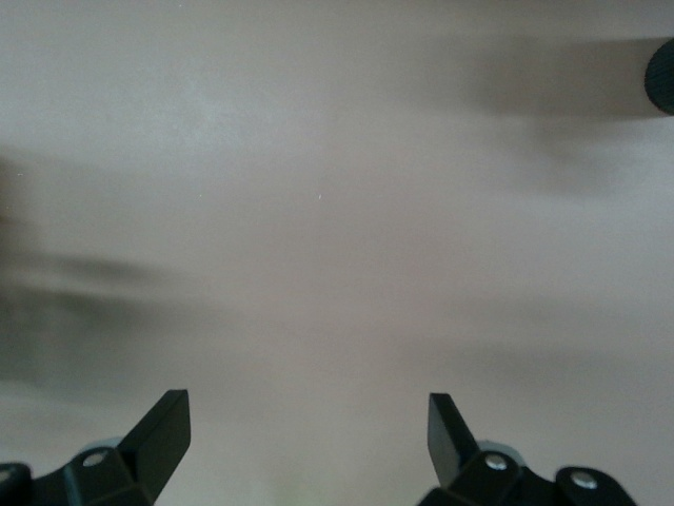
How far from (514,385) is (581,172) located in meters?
0.314

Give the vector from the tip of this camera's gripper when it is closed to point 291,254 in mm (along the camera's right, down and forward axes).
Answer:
(-59, -60, 426)

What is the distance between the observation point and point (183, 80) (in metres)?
0.561

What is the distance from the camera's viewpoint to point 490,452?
11.3cm

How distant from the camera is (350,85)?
544 mm

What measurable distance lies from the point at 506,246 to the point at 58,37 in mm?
689

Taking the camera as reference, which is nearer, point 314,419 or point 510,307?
point 510,307

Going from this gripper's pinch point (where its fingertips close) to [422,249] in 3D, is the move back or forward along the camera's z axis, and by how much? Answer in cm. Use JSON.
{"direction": "forward", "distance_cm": 40.9}

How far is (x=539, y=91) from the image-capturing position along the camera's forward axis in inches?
20.72

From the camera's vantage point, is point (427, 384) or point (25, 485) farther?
point (427, 384)

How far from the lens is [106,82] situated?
0.570 meters

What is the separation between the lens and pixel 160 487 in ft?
0.414

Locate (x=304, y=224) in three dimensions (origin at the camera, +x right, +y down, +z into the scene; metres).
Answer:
(-0.050, -0.043, 0.581)

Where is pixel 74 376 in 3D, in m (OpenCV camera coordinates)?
(-0.430, 0.198, 0.654)

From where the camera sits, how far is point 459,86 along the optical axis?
53.3 centimetres

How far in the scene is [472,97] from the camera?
21.03 inches

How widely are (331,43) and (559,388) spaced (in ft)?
1.911

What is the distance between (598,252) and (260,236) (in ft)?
1.545

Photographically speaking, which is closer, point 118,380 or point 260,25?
point 260,25

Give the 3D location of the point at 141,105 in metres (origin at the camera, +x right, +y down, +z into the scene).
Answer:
(-0.280, -0.210, 0.572)

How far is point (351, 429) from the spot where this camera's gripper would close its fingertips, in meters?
0.512

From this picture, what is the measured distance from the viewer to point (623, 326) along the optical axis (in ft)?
1.864

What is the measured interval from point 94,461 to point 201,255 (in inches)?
20.47

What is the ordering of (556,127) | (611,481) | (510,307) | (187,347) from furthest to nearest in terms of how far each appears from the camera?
1. (187,347)
2. (510,307)
3. (556,127)
4. (611,481)

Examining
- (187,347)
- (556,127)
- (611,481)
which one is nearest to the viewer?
(611,481)

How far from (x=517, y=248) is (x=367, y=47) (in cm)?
33.8

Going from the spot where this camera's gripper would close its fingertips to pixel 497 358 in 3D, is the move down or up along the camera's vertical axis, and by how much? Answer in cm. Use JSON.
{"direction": "down", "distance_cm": 9.2}
